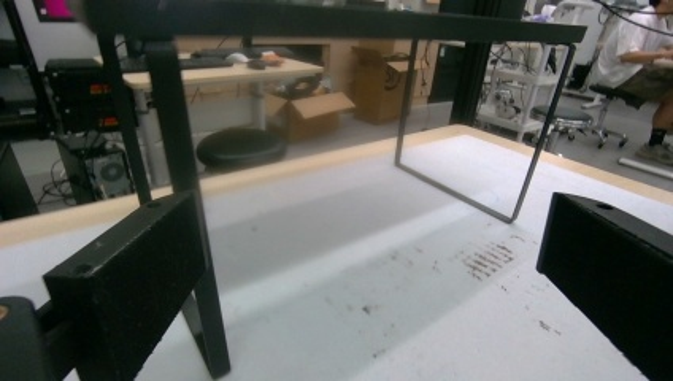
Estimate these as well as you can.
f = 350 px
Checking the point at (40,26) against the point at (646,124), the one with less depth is the point at (40,26).
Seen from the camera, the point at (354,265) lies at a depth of 32.9 cm.
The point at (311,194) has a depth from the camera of 44.5 cm.
